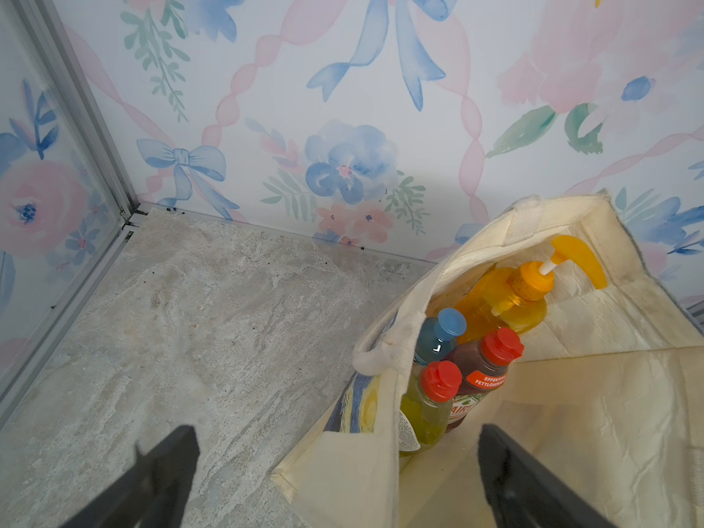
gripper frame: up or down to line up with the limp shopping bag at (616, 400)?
down
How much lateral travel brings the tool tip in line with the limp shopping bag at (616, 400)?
26.7 cm to the right
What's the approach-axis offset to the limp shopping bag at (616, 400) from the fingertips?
13.7 cm
